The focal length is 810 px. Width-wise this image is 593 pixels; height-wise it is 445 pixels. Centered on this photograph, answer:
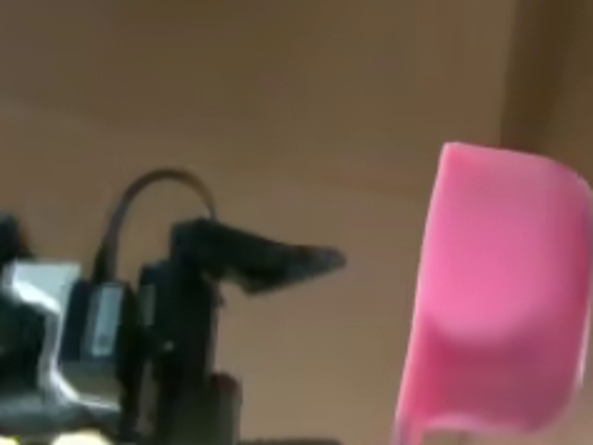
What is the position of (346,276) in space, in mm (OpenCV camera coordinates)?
(70, 72, 1097)

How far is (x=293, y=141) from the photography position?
108.4 cm

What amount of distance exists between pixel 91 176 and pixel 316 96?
312mm

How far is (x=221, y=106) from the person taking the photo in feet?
3.563

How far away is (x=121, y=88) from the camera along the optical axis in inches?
43.08

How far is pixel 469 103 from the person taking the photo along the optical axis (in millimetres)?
1063

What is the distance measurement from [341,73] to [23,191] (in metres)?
0.442

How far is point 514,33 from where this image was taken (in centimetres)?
104.5

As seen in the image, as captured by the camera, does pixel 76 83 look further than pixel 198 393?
Yes

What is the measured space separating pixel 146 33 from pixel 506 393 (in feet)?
3.406

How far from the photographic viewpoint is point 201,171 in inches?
43.19

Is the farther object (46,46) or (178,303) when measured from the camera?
(46,46)

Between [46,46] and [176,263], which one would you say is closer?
[176,263]

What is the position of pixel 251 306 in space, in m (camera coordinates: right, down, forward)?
(-0.056, 0.112, 1.111)

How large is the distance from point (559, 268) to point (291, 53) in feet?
3.263

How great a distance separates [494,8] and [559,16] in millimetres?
230

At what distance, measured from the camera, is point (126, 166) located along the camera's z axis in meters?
1.104

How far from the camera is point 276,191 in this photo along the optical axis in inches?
43.01

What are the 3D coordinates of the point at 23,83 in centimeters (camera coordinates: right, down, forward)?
(-34.6, -18.0, 110.4)

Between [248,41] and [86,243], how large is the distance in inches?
13.46

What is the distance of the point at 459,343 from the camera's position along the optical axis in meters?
0.105
